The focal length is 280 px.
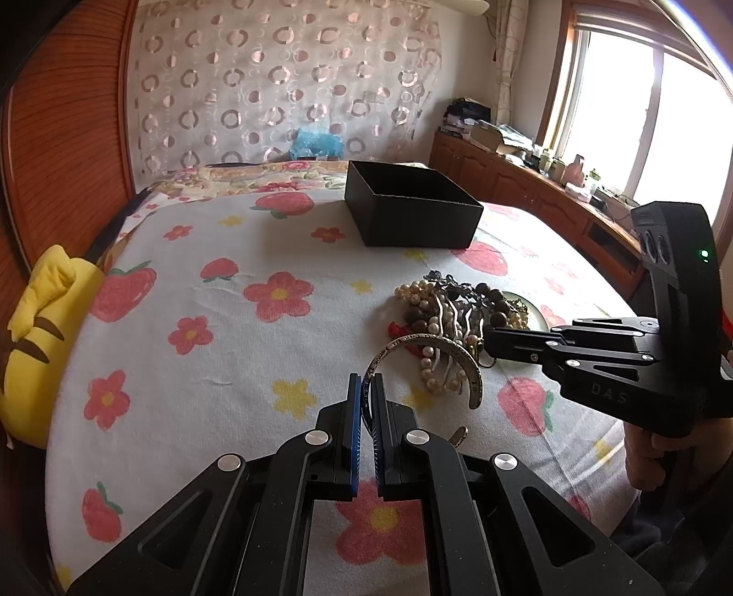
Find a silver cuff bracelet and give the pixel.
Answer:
(474, 379)

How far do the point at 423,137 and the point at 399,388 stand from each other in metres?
2.360

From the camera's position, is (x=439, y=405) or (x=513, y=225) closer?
(x=439, y=405)

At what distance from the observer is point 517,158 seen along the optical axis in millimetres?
1430

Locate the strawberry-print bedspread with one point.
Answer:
(192,293)

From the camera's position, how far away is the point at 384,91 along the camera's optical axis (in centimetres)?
160.6

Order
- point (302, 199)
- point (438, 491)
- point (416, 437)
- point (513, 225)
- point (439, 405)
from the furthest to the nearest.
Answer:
point (513, 225)
point (302, 199)
point (439, 405)
point (416, 437)
point (438, 491)

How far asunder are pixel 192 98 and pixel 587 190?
2515 mm

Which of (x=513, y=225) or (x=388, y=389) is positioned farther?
(x=513, y=225)

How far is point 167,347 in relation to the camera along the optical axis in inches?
6.20

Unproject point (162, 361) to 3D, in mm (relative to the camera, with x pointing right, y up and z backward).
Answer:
(-135, -32, -149)

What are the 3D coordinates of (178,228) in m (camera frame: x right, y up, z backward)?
(-0.218, 0.097, -0.265)

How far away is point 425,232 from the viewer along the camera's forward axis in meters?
0.279

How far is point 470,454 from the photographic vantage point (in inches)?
5.50

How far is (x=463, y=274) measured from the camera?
0.270m

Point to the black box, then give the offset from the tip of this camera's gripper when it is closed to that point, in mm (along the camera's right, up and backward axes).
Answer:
[412,208], offset (44, 133, -124)

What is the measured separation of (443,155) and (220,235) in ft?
7.191

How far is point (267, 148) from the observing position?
1.703 m

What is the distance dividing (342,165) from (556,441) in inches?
56.96

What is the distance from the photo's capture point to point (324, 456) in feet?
0.240
